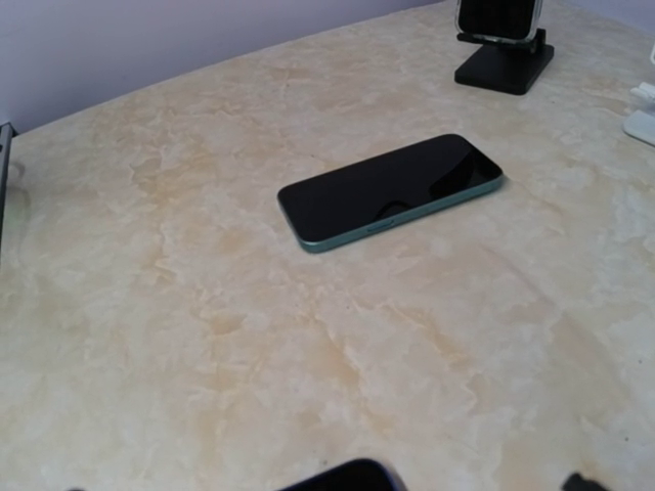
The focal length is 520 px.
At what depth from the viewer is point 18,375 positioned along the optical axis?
0.274 m

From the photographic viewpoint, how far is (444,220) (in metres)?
0.328

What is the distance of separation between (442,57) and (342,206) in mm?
272

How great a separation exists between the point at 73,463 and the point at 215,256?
151 millimetres

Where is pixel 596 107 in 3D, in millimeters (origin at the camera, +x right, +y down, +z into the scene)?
(237, -119, 413)

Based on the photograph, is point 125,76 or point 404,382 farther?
point 125,76

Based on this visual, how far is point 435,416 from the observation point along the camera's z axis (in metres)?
0.228

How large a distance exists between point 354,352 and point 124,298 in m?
0.149

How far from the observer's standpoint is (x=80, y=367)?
0.274 metres

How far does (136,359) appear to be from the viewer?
0.274m

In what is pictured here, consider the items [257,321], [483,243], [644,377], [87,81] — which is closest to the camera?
[644,377]

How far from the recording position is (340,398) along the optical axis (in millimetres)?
242

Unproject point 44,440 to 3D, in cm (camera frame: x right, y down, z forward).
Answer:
(-14.3, 10.0, 24.0)

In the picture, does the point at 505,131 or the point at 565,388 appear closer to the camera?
the point at 565,388

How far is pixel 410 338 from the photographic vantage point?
263 millimetres

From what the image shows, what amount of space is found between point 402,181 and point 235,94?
0.239 metres

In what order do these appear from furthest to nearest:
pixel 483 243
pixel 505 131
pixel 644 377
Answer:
1. pixel 505 131
2. pixel 483 243
3. pixel 644 377

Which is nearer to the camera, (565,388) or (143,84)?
(565,388)

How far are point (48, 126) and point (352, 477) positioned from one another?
1.662 ft

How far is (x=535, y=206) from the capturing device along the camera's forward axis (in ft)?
1.073

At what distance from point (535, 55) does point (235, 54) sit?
1.171 feet

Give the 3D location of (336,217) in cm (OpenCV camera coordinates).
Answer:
(0.9, -1.8, 33.1)

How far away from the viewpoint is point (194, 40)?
595 millimetres
